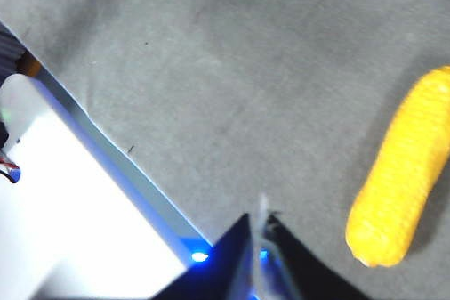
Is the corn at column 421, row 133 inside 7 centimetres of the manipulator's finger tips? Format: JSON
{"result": false}
